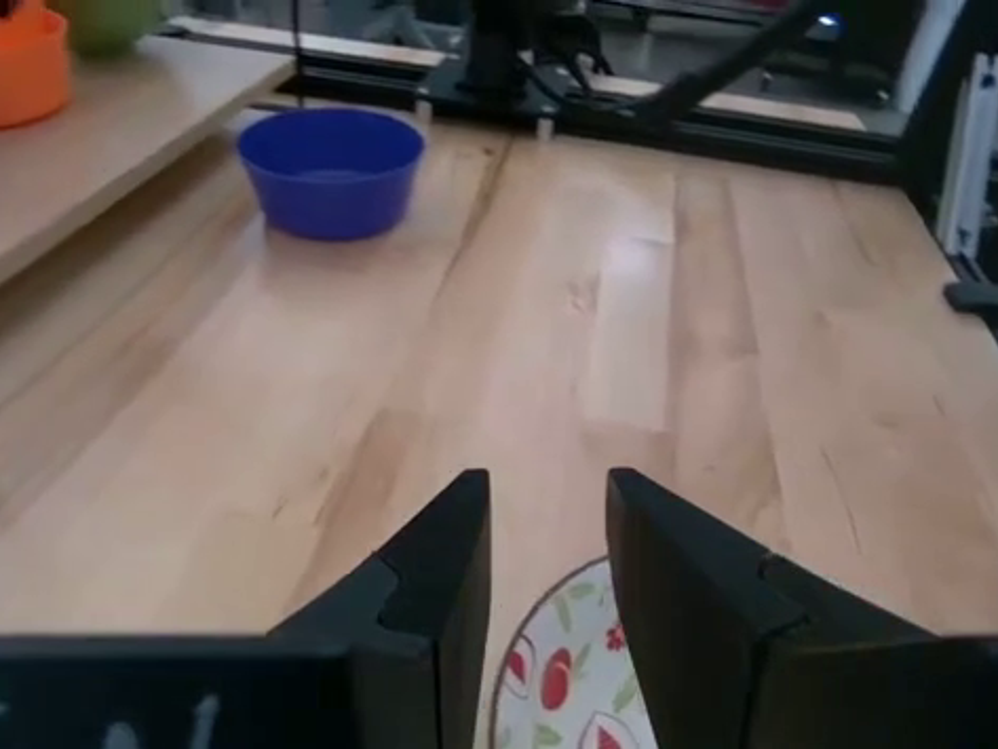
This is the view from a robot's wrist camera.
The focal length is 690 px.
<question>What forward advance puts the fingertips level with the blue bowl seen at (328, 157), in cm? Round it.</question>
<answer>42cm</answer>
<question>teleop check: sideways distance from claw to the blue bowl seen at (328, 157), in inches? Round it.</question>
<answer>Left by 5in</answer>
